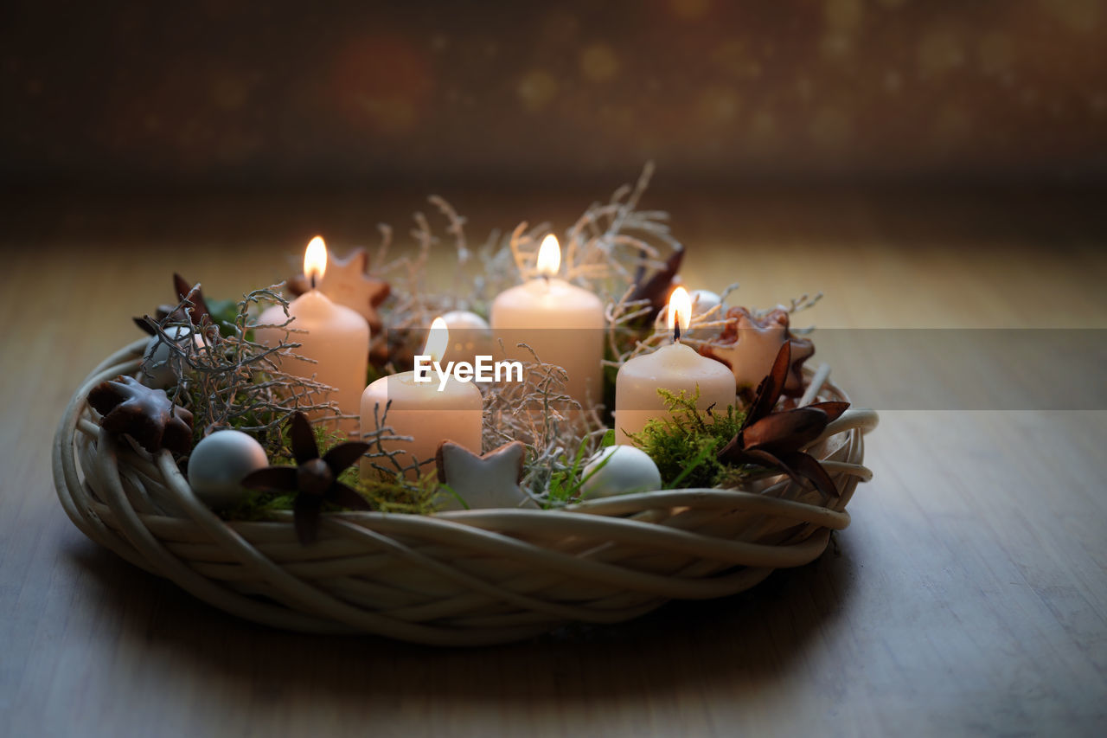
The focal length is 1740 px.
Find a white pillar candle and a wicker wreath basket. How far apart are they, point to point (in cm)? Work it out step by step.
White pillar candle: pixel (321, 338), depth: about 81.1 cm
Wicker wreath basket: pixel (451, 545), depth: about 66.8 cm
Gap across the image: about 10.7 cm
Depth gap = 81.1 - 66.8 = 14.3 cm
Total distance = sqrt(gap across the image^2 + depth gap^2) = sqrt(10.7^2 + 14.3^2) = 17.9 cm
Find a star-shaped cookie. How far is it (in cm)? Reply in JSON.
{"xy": [759, 348], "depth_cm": 81.8}
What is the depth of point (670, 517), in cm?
68.6
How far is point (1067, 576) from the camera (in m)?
0.766
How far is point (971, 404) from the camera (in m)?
0.963
